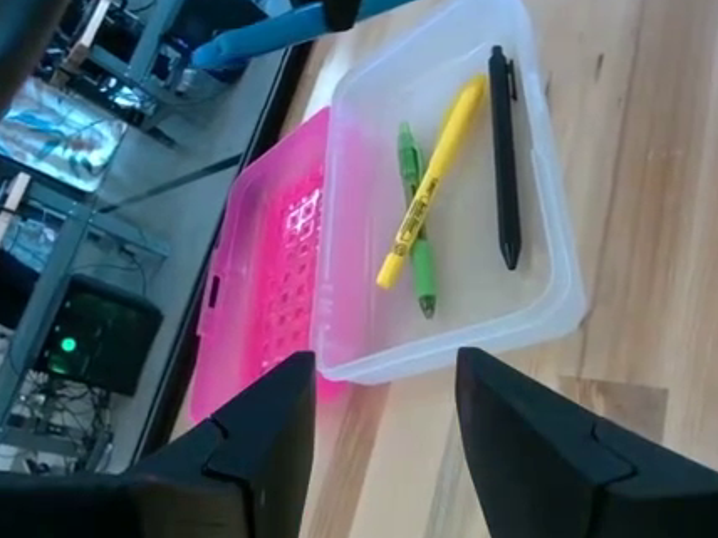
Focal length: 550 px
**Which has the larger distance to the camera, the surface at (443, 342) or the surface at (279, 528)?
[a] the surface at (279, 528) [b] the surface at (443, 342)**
b

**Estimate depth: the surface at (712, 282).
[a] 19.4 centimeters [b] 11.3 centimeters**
a

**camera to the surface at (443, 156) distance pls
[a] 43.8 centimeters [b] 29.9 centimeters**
b

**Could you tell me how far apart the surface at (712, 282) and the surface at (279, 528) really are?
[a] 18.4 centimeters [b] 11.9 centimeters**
a

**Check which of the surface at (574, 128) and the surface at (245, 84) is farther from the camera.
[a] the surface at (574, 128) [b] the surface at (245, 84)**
b

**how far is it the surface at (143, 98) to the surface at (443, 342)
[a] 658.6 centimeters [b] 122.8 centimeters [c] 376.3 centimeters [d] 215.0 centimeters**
c

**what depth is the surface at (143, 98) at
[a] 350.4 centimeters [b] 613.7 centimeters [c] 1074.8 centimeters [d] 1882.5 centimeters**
a

